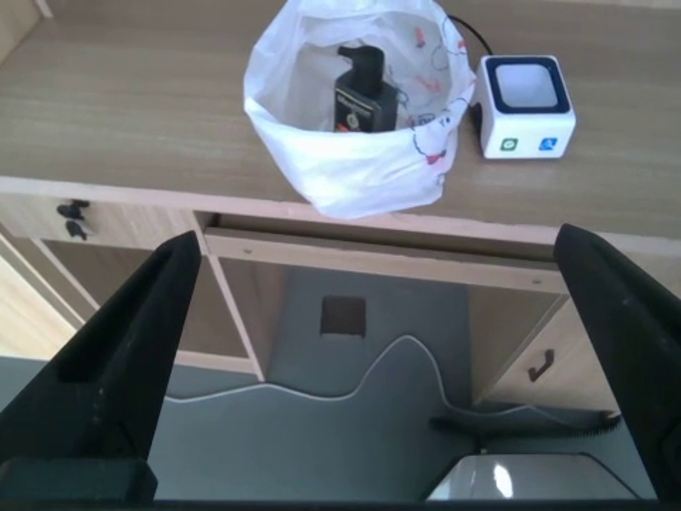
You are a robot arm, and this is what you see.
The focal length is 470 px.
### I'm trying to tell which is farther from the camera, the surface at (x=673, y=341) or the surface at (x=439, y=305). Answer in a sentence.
The surface at (x=439, y=305) is deeper.

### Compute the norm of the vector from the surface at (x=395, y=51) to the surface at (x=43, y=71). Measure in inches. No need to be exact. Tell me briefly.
About 19 in, straight-line.

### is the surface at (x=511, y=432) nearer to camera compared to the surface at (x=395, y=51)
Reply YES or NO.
NO.

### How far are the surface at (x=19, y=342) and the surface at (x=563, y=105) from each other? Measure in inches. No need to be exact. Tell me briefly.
Best guess: 43 in.

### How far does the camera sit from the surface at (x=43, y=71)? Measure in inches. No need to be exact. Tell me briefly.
Around 25 in.

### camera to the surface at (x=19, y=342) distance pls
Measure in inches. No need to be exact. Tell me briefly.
Roughly 39 in.

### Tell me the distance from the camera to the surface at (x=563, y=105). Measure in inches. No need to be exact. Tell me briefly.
Looks like 21 in.

